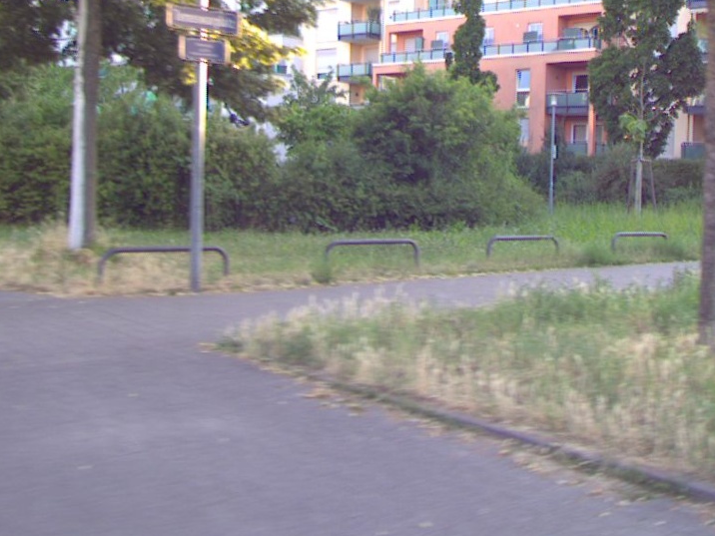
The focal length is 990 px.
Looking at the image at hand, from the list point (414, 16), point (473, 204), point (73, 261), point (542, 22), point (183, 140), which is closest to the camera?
point (73, 261)

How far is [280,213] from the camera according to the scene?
65.9 feet

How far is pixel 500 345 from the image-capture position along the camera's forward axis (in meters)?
7.03

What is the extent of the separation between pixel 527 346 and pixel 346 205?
13.3 metres

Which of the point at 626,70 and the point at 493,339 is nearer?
the point at 493,339

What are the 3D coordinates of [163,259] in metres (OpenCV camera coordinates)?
(-2.62, -0.12, 13.49)

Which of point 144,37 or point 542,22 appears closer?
point 144,37

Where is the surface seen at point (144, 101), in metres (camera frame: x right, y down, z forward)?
(-4.43, -3.34, 20.55)

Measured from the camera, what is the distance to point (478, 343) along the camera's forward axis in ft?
25.1

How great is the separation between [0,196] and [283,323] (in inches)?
610

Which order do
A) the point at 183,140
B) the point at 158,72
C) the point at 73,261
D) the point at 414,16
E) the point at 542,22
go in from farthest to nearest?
the point at 414,16 → the point at 542,22 → the point at 183,140 → the point at 158,72 → the point at 73,261

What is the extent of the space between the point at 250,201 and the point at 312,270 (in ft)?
27.3

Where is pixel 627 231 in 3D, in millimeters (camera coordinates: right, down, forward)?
(5412, -708, 19714)

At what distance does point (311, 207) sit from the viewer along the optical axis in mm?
20094

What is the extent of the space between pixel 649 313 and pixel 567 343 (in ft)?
5.66

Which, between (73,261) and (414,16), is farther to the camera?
(414,16)

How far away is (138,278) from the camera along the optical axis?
34.8ft

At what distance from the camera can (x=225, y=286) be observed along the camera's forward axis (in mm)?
10710

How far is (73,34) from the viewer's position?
12302 millimetres

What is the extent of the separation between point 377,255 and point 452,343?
816cm

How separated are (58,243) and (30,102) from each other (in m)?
13.3

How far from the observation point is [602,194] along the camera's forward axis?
40.2m

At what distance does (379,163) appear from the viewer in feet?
68.3
